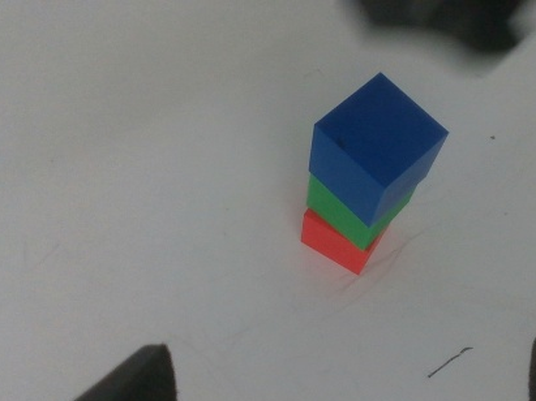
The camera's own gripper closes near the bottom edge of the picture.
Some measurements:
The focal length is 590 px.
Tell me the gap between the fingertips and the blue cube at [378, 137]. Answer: 19.8 cm
